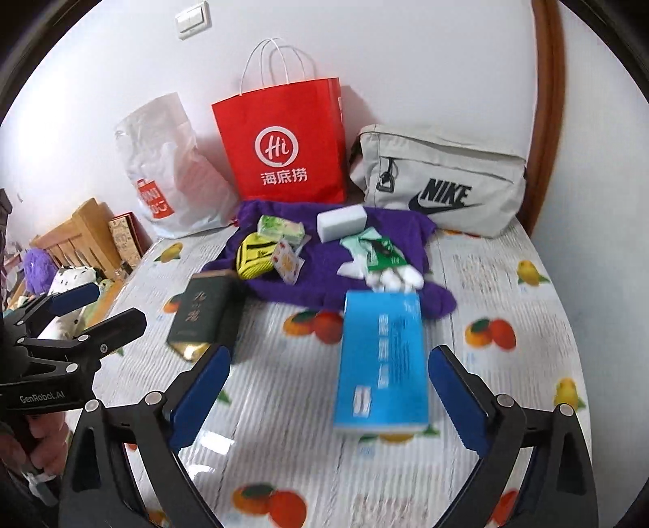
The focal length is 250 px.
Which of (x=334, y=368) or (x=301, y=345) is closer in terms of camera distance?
(x=334, y=368)

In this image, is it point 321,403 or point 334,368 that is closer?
point 321,403

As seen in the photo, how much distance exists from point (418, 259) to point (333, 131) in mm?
267

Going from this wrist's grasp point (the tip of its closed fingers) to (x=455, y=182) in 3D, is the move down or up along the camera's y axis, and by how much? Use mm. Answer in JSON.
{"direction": "up", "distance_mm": 201}

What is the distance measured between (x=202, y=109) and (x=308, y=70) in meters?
0.27

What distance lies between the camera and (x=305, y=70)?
393 mm

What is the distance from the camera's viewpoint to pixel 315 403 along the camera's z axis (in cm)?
26.1

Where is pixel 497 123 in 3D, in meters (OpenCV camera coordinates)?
(0.397, -0.361, 0.408)

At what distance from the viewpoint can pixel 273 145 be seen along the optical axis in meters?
0.42

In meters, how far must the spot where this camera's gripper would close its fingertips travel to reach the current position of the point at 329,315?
0.22

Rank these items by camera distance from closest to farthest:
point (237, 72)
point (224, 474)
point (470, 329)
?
point (224, 474), point (470, 329), point (237, 72)

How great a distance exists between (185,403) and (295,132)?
44.7 centimetres

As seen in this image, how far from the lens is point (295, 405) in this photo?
26.1cm

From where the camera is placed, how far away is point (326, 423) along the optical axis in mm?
243

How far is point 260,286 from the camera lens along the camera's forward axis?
350 mm

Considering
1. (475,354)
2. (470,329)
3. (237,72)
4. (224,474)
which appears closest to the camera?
(224,474)

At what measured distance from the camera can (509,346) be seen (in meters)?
0.27

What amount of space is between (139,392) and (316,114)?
542 millimetres

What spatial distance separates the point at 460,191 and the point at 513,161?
0.14 metres

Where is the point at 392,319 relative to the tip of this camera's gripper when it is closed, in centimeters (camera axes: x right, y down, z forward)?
(6.6, 1.0, 12.9)

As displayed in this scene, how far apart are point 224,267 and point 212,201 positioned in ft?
0.60

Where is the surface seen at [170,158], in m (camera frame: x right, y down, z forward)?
(-0.305, -0.224, 0.367)

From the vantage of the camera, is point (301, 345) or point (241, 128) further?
point (241, 128)

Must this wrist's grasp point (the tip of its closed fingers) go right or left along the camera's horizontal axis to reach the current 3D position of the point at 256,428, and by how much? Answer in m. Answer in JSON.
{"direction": "left", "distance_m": 0.087}

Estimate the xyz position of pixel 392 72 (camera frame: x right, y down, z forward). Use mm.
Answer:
(129, -422, 380)

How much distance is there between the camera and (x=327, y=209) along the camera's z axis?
471 mm

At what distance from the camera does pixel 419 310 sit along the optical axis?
0.879ft
